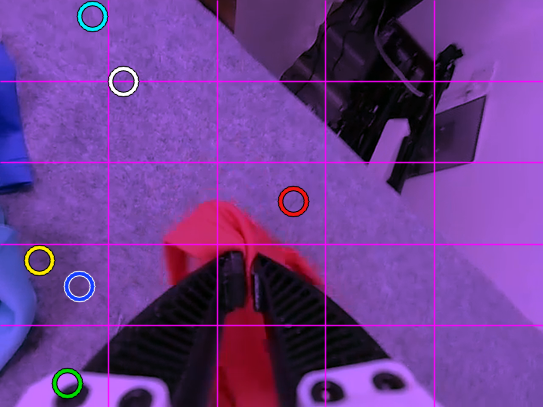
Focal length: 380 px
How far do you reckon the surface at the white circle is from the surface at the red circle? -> 0.186 metres
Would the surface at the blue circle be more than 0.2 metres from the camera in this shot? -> yes
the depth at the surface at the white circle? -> 0.332 metres
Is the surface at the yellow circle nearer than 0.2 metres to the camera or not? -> no
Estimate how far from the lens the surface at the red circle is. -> 0.370 metres
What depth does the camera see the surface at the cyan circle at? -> 0.332 metres
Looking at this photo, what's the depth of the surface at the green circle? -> 0.073 metres
